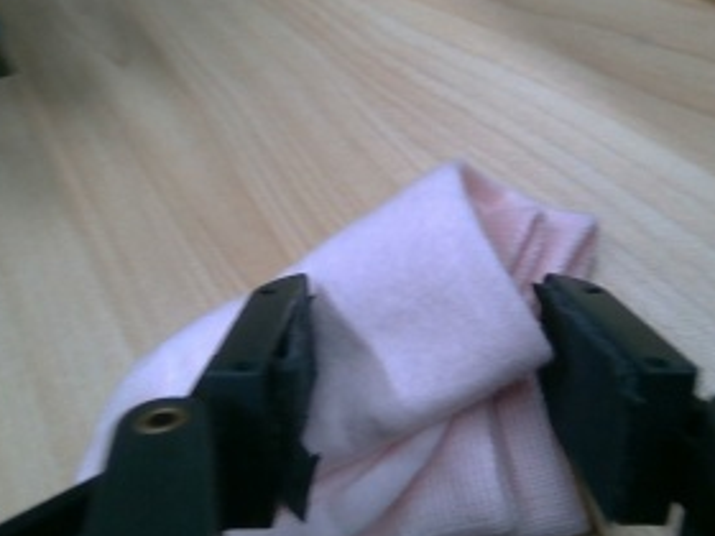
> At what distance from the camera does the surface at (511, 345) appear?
It's 8.0 cm away.
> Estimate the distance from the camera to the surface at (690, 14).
Somewhere near 14.0 cm.
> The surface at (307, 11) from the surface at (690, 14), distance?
My estimate is 11.6 cm.
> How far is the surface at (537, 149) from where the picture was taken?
Estimated at 13.4 cm.
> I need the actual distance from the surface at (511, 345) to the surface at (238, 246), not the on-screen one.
Straight line: 8.8 cm.
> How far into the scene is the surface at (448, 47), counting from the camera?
16.1 cm, roughly.
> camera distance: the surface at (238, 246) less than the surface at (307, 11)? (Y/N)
Y
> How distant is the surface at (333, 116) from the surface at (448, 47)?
They're about 3.9 cm apart.
